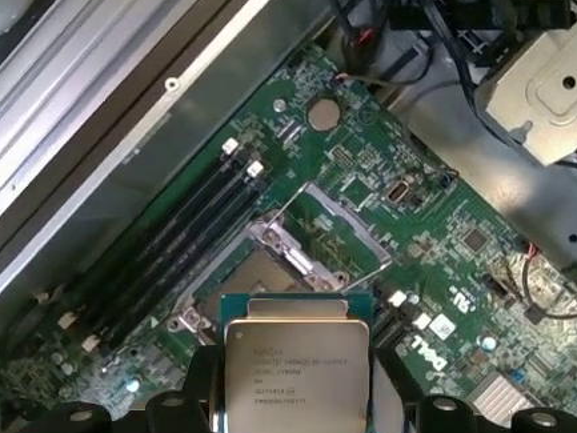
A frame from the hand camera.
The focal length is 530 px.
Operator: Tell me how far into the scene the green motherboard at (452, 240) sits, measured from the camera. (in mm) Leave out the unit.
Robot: 332
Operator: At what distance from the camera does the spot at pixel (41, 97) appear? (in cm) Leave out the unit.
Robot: 35.0
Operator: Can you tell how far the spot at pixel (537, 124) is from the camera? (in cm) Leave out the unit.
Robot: 24.9
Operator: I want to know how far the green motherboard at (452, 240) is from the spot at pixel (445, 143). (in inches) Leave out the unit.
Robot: 2.5
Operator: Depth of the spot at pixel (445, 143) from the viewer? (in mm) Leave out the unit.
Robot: 345
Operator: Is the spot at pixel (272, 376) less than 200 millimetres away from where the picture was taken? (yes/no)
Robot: yes
